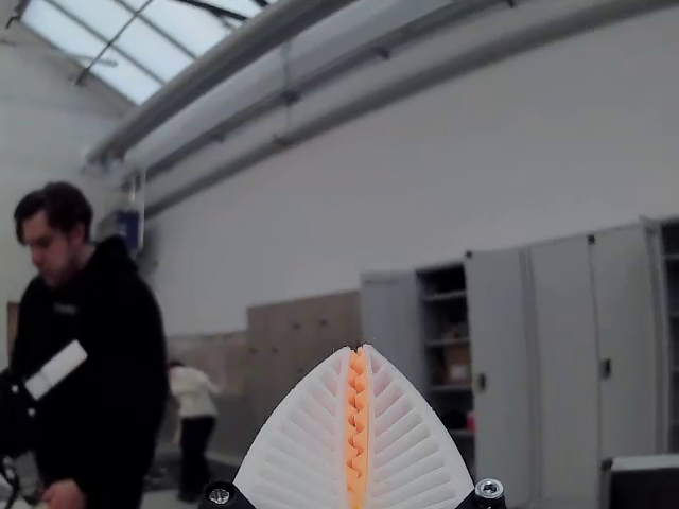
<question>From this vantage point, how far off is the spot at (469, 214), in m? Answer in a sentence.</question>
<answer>The distance from the camera to the spot at (469, 214) is 4.146 m.</answer>
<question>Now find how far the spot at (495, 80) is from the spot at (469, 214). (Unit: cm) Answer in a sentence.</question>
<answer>distance from the spot at (469, 214) to the spot at (495, 80) is roughly 103.5 cm</answer>
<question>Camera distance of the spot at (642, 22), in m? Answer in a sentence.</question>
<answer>Measured from the camera, the spot at (642, 22) is 3.150 m away.</answer>
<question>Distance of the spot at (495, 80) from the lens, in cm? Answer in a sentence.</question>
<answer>In this image, the depth of the spot at (495, 80) is roughly 401.8 cm.</answer>
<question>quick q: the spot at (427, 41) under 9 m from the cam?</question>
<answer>yes</answer>
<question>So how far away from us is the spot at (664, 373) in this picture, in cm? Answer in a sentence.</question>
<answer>The spot at (664, 373) sits 305.3 cm from the camera.</answer>
